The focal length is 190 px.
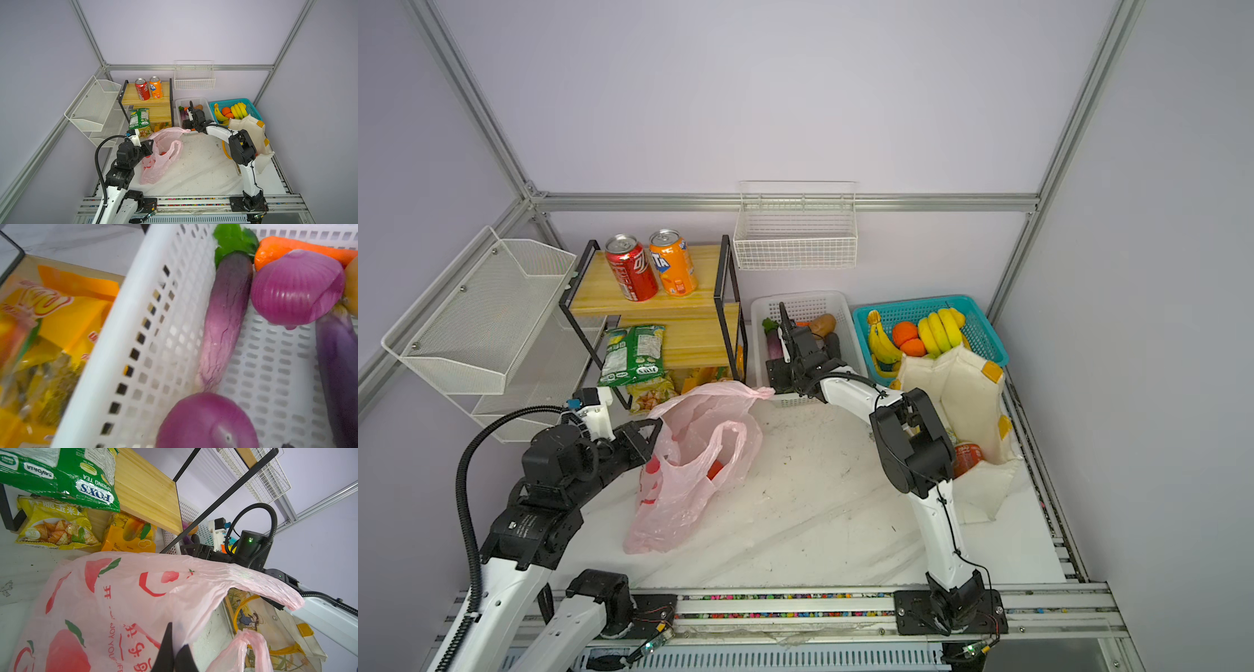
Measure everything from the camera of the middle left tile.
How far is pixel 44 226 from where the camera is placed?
15.74 inches

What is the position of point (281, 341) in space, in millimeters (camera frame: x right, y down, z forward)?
(103, 5, 175)

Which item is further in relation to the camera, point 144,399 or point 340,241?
point 340,241

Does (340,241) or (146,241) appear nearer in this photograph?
(146,241)

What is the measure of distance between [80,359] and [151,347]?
0.06 meters

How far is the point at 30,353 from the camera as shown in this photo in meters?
0.16

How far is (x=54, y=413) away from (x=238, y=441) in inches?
5.34

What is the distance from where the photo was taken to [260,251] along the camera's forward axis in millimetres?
190

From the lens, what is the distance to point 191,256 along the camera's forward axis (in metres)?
0.17

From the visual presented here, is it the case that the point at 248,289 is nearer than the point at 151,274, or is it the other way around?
the point at 151,274

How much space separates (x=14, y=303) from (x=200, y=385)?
17.5cm

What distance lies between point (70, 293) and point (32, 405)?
93 millimetres

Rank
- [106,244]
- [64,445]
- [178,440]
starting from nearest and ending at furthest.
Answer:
[64,445] → [178,440] → [106,244]

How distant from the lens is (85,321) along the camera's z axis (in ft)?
0.52

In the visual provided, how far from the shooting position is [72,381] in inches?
6.22

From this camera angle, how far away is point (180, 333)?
0.521 ft

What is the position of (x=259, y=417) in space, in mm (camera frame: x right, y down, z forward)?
(73, 68, 155)

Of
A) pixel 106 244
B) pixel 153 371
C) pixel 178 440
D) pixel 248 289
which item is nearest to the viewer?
pixel 178 440

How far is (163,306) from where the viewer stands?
0.14m

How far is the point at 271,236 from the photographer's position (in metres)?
0.19

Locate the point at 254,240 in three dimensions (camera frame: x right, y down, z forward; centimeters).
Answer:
(8.0, -9.3, 19.2)

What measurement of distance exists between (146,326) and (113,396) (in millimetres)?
46

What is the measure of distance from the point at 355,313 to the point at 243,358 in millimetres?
103
